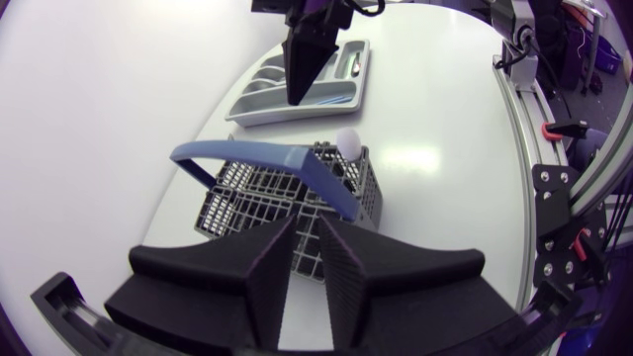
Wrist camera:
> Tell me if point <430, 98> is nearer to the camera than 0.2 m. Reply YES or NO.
NO
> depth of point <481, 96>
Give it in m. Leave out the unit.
0.319
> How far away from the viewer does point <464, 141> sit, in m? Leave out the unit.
0.296
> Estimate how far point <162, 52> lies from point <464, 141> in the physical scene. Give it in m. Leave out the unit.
0.866
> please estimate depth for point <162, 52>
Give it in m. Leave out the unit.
0.582
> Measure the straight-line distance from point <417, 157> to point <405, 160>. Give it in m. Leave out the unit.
0.022
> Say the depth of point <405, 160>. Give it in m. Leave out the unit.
0.332
